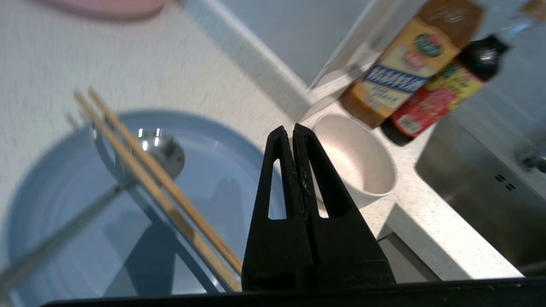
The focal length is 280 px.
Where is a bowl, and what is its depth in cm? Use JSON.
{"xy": [359, 156], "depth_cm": 35.5}
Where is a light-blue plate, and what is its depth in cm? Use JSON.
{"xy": [128, 258], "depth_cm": 19.3}
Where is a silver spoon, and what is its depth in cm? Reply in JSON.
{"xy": [160, 145], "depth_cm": 24.6}
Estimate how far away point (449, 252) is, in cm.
37.5
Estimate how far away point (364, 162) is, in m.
0.352
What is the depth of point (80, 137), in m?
0.213
